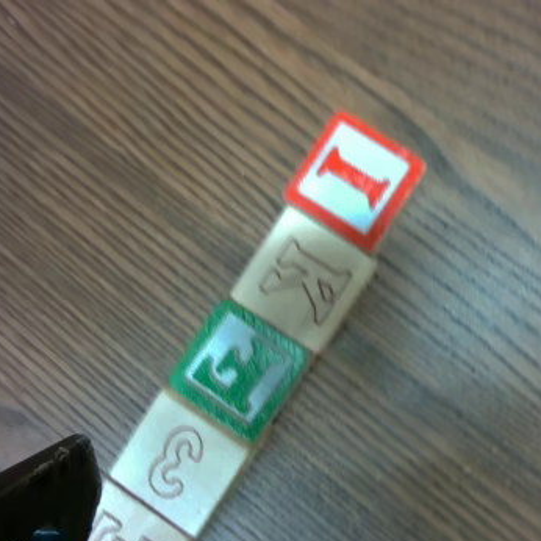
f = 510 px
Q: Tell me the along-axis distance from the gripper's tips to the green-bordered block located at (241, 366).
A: 4.4 centimeters
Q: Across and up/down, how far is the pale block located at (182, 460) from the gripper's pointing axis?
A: 4.3 centimeters left / 3.1 centimeters down
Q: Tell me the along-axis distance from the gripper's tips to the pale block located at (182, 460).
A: 3.3 centimeters
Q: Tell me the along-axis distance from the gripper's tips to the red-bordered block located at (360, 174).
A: 6.6 centimeters
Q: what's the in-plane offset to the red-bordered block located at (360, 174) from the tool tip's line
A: 0.5 centimeters right / 4.0 centimeters up
